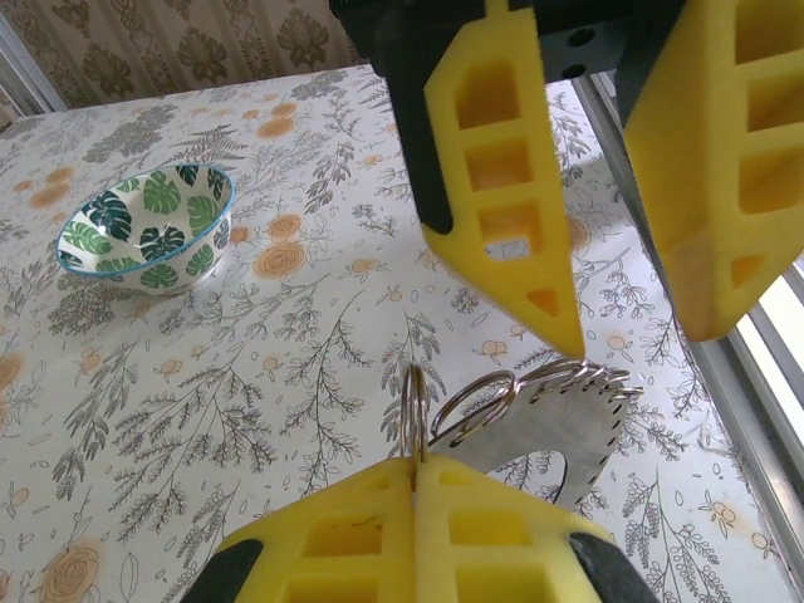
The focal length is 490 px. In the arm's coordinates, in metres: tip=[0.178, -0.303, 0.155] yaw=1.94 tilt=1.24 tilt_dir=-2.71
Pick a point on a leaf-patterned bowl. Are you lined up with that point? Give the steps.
Leaf-patterned bowl: at (152, 235)
Where the gripper would land if lowered vertically: below the image
Offset right in the image ≈ -0.227 m
Offset up in the image ≈ 0.267 m
Image right, in the arm's axes = (cos(yaw), sin(yaw)) = (cos(1.94), sin(1.94)) = (-0.361, 0.933)
Image up, in the arm's axes = (-sin(yaw), cos(yaw)) = (-0.933, -0.361)
Move = offset right × image right + offset up × image up = -0.227 × (-0.361, 0.933) + 0.267 × (-0.933, -0.361) = (-0.167, -0.308) m
Goal = tip + move = (0.178, -0.303) + (-0.167, -0.308) = (0.011, -0.611) m
Length of the move = √((-0.167)² + (-0.308)²) = 0.350 m
Lined up (within 0.02 m)? 0.350 ≥ 0.02, so no
